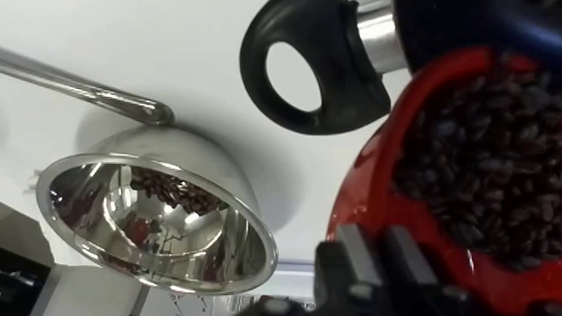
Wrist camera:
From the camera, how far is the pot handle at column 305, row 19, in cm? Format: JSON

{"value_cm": 24.9}

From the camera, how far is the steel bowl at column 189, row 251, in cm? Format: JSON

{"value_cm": 53.9}

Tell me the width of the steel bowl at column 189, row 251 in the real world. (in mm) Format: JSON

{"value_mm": 180}

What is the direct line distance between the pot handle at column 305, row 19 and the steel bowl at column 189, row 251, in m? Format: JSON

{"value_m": 0.326}

